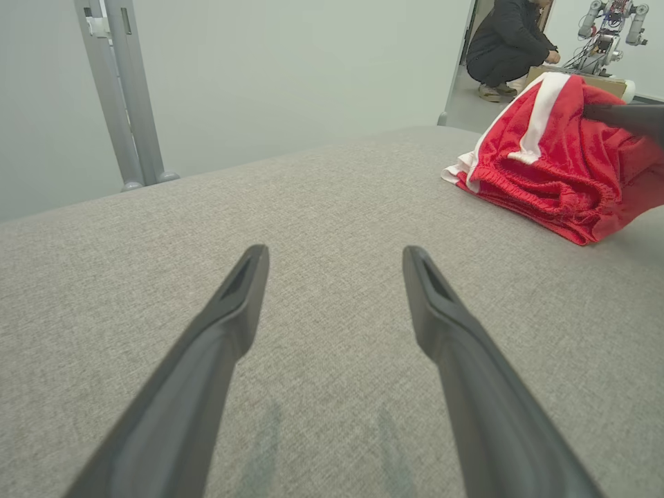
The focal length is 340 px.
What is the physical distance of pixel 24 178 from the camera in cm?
46.7

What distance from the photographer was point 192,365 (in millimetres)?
64

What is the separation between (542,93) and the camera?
0.314m

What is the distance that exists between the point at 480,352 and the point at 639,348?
20.9 centimetres

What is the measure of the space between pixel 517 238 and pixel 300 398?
22.5cm

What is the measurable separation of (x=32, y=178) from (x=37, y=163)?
2.5 cm

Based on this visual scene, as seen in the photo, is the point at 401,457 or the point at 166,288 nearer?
the point at 401,457

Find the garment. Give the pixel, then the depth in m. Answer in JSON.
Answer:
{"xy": [559, 166], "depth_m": 0.297}

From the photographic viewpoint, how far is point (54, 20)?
1.344ft

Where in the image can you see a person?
(508, 44)

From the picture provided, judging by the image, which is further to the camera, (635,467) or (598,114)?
(598,114)

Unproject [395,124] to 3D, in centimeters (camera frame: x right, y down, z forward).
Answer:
(19.8, -38.6, 103.4)

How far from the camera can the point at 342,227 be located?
0.870 feet

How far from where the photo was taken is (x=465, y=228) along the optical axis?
284mm

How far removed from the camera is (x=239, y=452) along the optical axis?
13.1cm

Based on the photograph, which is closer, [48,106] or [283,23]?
[48,106]

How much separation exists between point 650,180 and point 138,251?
1.322 feet

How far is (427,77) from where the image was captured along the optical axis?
104.2cm

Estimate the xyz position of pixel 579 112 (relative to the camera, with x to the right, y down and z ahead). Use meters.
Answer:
(0.229, -0.126, 0.305)
